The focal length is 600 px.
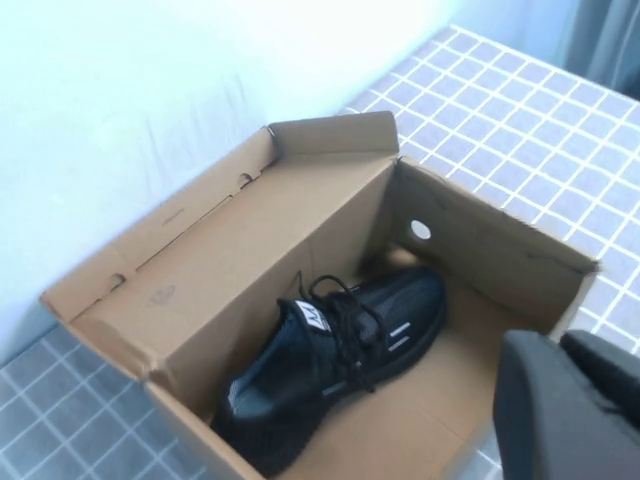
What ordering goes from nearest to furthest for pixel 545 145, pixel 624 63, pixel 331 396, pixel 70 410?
pixel 331 396, pixel 70 410, pixel 545 145, pixel 624 63

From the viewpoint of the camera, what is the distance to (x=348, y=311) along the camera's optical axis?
21.83 inches

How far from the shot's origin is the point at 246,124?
720mm

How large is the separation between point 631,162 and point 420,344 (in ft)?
1.233

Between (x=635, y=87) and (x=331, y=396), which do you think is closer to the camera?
(x=331, y=396)

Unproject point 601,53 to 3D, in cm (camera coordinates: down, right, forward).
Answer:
(-42.6, 60.6, 130.1)

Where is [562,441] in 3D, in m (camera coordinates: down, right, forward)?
(0.021, 0.028, 0.070)

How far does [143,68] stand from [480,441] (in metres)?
0.462

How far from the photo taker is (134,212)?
66.5cm

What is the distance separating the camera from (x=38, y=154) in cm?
54.6

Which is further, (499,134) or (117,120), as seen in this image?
(499,134)

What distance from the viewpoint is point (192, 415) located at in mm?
457

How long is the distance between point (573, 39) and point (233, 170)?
2.988 ft

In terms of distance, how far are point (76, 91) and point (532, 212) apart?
0.501 m

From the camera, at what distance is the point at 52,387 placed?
623mm

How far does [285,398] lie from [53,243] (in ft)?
0.949

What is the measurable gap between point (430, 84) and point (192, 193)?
0.385 metres

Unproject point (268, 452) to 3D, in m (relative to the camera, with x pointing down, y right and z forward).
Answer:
(0.168, -0.041, 0.514)

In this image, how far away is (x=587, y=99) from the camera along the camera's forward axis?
81.7 centimetres

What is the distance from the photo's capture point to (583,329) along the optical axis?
612 millimetres

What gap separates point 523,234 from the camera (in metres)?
0.538

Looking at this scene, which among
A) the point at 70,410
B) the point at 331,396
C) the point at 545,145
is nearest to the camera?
the point at 331,396
